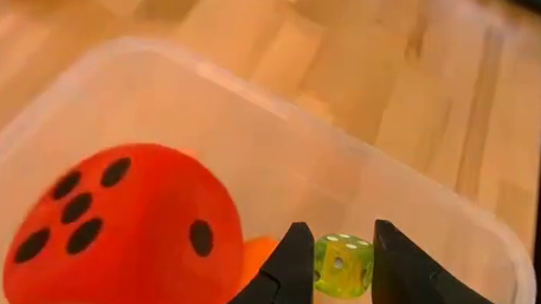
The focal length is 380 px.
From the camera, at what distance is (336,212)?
0.348m

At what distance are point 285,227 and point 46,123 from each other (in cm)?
22.1

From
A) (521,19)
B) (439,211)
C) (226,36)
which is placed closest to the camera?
(439,211)

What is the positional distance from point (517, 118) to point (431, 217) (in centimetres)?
20.0

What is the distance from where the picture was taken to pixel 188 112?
367 millimetres

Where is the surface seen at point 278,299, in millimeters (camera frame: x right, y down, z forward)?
(1, 25, 63)

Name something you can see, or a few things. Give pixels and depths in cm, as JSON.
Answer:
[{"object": "tiny yellow-green die", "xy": [343, 266], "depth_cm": 8.8}]

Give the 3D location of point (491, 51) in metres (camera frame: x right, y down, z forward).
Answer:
(0.296, -0.134, 0.501)

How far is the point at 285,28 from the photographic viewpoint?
1.467 feet

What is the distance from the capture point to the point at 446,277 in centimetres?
6.9

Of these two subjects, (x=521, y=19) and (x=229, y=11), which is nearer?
(x=229, y=11)

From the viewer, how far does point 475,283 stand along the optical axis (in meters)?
0.341

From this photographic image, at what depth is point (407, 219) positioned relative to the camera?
0.357m

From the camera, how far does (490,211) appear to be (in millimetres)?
381

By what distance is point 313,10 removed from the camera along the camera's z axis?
0.471 m

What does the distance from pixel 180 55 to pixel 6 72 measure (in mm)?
151

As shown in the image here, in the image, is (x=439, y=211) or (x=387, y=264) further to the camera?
(x=439, y=211)

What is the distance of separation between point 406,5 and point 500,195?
0.902 ft
